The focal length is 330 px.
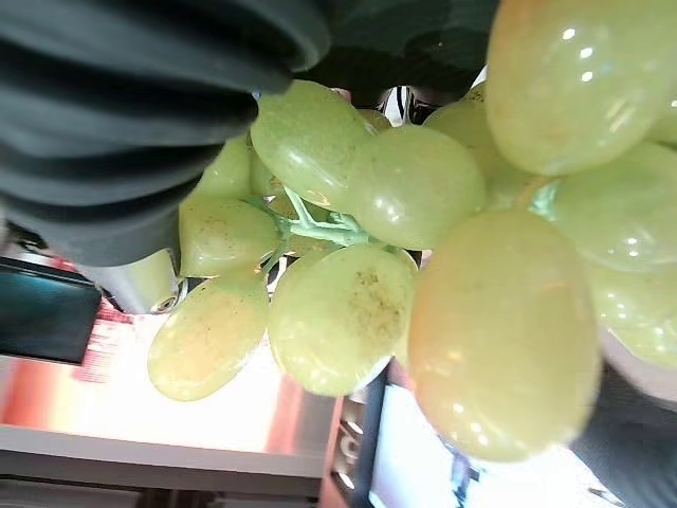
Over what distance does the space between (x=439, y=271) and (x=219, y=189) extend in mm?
60

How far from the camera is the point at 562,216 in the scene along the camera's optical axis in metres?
0.07

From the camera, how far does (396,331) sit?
79 millimetres

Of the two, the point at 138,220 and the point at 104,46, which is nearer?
the point at 104,46

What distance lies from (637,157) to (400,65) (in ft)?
0.17

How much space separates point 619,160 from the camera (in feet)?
0.22

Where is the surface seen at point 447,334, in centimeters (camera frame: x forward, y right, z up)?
(6.5, 2.4, -1.3)

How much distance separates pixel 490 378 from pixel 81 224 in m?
0.07

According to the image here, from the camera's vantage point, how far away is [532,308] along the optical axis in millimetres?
62

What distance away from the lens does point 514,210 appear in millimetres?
72

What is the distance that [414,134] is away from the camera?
0.07 meters

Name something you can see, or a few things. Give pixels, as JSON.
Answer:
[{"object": "grapes", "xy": [423, 243]}]

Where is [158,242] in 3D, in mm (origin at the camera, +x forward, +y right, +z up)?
(71, -35, 6)

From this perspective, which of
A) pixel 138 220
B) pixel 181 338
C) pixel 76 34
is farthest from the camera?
pixel 181 338

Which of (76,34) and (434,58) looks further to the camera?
(434,58)

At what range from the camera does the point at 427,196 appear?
7.0 centimetres

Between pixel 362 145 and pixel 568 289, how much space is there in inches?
1.98

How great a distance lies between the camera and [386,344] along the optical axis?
7.9 cm
